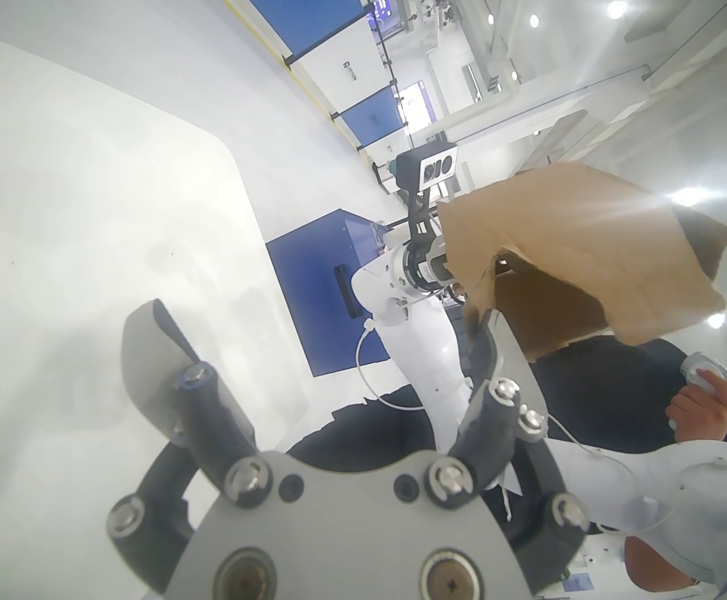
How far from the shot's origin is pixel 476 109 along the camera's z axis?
17.536ft

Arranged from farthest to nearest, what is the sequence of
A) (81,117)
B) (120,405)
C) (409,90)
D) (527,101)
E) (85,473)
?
(409,90) → (527,101) → (81,117) → (120,405) → (85,473)

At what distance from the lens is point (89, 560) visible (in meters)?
0.201

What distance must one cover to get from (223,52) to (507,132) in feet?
18.278

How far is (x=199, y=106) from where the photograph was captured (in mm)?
1569

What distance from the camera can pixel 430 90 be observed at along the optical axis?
5.908 m

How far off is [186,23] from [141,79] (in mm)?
863

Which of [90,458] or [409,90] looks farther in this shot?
[409,90]

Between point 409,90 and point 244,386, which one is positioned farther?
point 409,90

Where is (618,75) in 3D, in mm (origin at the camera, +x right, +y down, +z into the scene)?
(4937, -4168, 4424)

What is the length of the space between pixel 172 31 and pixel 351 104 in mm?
3279

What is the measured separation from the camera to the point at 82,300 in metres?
0.263

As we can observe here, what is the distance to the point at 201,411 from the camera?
76mm

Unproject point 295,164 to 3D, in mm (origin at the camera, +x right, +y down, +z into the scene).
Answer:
(-559, -1308, 2599)

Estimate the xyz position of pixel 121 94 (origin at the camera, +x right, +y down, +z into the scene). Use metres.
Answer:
(-0.339, -0.301, 0.365)

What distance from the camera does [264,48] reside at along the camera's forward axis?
270.8 cm

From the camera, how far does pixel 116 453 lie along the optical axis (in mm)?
251

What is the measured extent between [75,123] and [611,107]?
24.660 feet

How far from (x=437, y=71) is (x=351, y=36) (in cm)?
384.8

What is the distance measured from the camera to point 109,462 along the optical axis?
24.3cm

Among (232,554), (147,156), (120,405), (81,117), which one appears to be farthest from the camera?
(147,156)

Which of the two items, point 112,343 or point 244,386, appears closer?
point 112,343

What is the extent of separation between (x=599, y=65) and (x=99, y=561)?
308.17 inches
